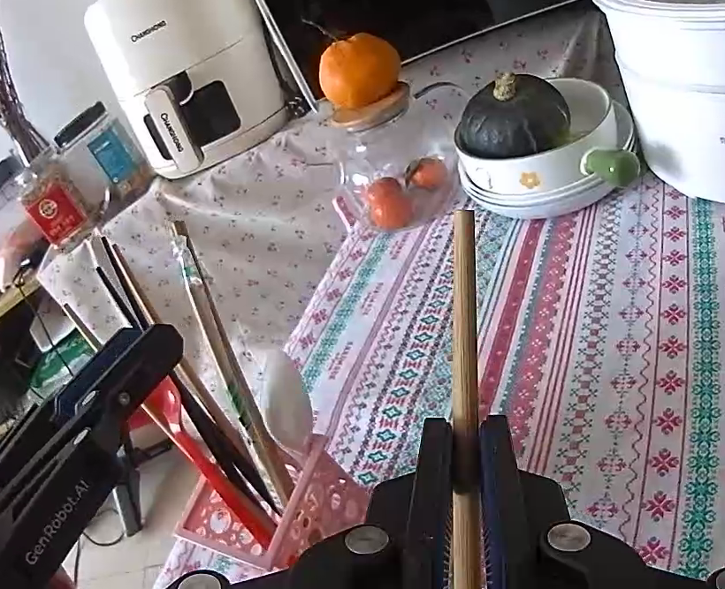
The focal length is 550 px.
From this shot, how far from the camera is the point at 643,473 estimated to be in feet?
0.88

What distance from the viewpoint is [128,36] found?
59.9cm

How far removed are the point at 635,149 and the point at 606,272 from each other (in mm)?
143

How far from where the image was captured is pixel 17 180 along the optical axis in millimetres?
705

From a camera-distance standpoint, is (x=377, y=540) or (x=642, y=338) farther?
(x=642, y=338)

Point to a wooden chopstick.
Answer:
(465, 343)

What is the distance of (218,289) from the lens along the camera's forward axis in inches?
31.73

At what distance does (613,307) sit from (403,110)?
27.5 centimetres

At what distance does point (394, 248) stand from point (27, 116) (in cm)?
83.4

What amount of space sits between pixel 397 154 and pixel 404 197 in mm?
46

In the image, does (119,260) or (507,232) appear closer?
(119,260)

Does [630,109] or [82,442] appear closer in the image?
[82,442]

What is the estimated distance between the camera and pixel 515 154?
17.10 inches

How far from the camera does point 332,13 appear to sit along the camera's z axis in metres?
0.55

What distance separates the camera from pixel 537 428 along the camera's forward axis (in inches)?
12.77

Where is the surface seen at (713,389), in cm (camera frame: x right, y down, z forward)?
(21.0, 6.0, 27.8)

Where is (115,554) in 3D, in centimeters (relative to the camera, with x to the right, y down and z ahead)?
(-48.5, 47.3, 86.6)

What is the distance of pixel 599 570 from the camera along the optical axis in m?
0.07
